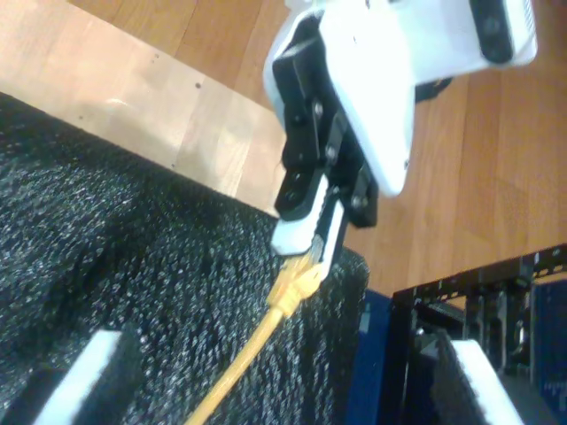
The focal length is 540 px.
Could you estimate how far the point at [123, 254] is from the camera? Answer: 50.9 cm
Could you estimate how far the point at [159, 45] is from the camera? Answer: 173.3 cm
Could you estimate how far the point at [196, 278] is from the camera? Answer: 53.9 cm
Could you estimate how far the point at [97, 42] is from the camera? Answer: 67.4 cm
